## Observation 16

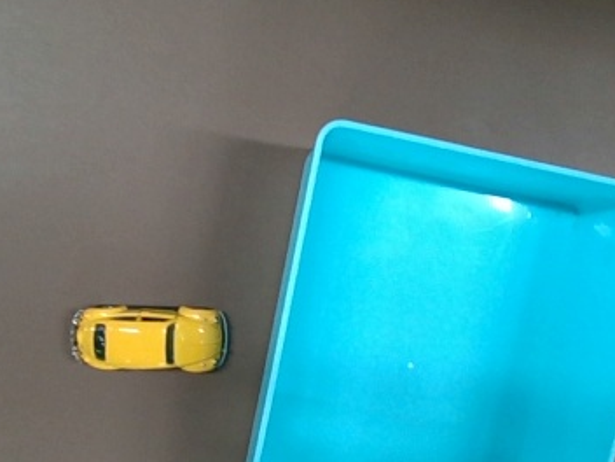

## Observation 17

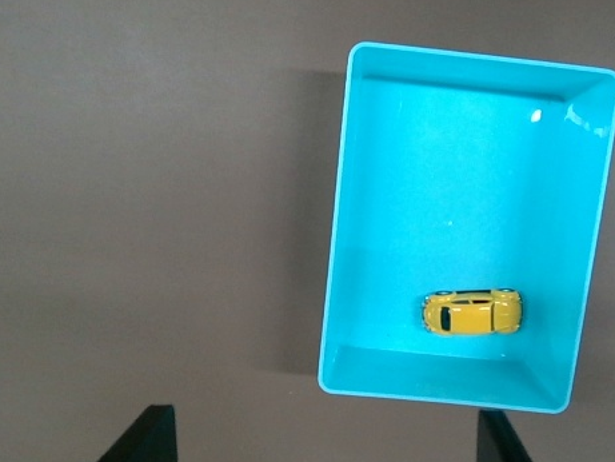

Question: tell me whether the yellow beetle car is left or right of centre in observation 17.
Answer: right

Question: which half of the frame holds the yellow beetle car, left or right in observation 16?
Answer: left

